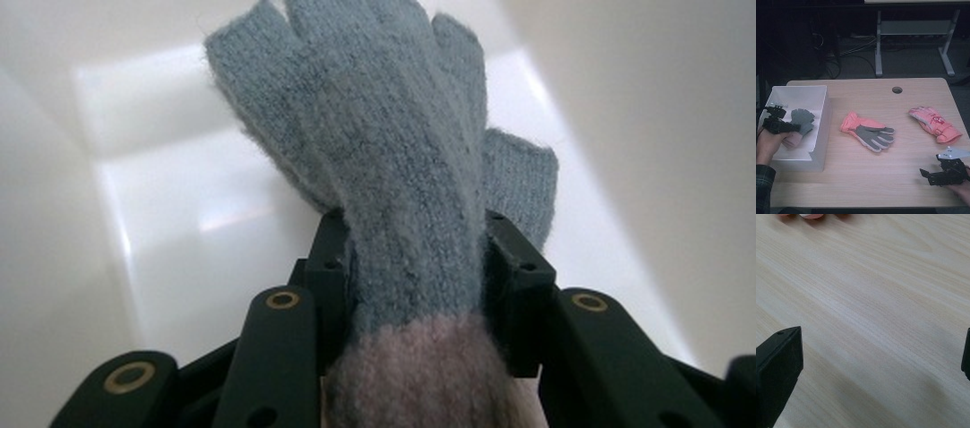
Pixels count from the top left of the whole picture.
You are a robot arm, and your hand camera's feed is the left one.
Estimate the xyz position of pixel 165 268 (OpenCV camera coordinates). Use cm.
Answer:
(-8.8, 2.2, 15.8)

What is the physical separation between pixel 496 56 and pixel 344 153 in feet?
0.49

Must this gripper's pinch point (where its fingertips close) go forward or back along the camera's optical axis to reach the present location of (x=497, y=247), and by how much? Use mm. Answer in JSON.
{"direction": "back", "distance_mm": 27}

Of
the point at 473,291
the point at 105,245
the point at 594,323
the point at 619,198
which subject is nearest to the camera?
the point at 594,323

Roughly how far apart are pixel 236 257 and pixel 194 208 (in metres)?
0.03

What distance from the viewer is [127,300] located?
0.15 meters

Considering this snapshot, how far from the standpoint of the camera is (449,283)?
0.282ft

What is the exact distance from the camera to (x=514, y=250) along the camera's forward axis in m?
0.09

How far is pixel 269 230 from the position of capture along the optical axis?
16.6 centimetres

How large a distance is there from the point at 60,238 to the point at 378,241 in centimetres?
13.6

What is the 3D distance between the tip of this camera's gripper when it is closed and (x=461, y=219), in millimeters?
26

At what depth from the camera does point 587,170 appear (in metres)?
0.19

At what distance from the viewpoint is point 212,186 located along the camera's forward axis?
0.555 ft

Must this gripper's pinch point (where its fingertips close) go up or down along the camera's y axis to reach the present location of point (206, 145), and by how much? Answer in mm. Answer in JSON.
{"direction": "up", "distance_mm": 39}

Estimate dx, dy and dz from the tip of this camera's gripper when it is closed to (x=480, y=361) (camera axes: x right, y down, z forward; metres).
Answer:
(0.012, 0.023, -0.033)

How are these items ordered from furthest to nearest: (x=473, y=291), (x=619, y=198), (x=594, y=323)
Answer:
(x=619, y=198) > (x=473, y=291) > (x=594, y=323)

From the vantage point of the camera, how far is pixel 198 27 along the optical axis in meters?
0.19

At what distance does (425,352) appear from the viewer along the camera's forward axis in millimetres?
80

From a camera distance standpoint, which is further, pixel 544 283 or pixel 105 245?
pixel 105 245

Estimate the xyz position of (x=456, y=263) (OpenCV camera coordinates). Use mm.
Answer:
(17, 11, 87)

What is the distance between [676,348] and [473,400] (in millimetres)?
150

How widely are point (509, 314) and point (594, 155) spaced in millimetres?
149

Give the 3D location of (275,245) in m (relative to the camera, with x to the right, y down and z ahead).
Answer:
(-0.044, 0.013, 0.165)

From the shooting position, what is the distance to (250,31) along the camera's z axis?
118mm

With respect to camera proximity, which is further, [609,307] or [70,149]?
[70,149]

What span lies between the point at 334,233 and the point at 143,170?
12.3cm
